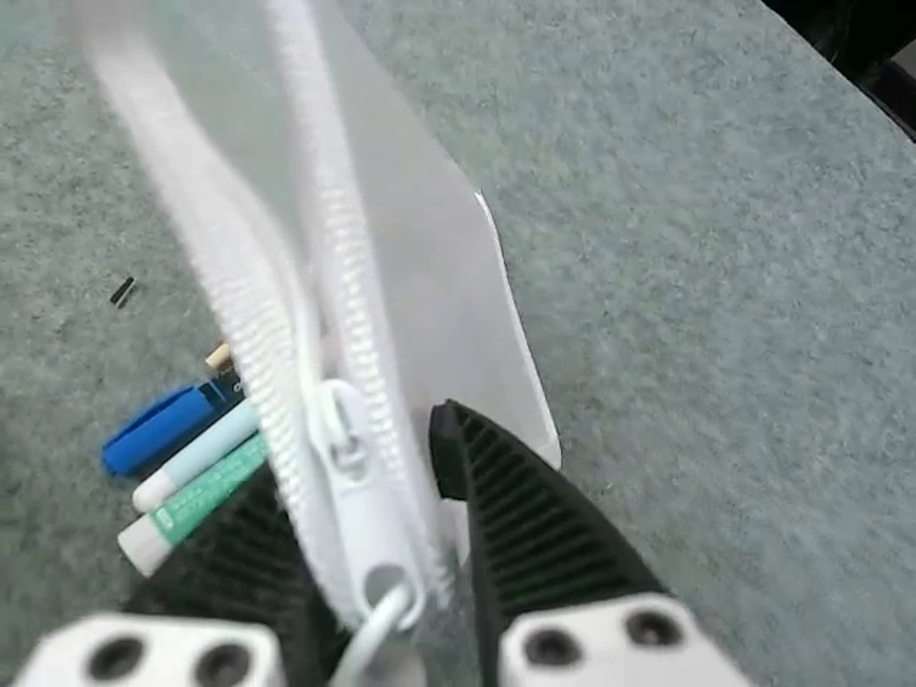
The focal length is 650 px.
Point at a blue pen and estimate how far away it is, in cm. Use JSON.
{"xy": [163, 425], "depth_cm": 23.3}
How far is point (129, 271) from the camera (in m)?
0.252
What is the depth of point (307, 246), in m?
0.102
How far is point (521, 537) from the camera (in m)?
0.094
